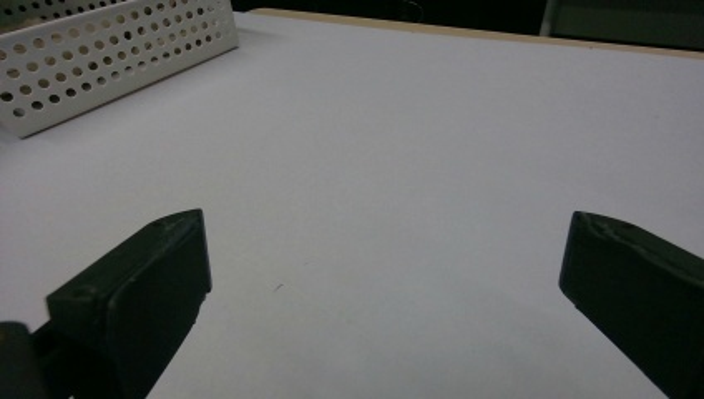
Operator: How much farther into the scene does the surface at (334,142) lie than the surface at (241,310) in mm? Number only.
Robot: 106
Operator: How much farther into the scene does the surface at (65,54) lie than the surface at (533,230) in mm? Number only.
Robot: 139
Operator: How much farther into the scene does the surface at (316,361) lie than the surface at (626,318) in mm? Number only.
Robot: 84
